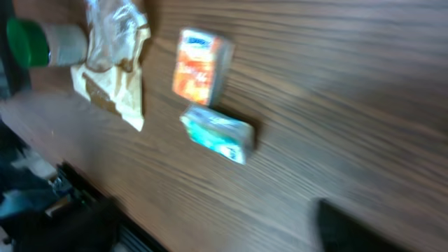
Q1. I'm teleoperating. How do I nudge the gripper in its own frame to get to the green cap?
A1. Left by 10.5 inches / up by 2.0 inches / forward by 9.9 inches.

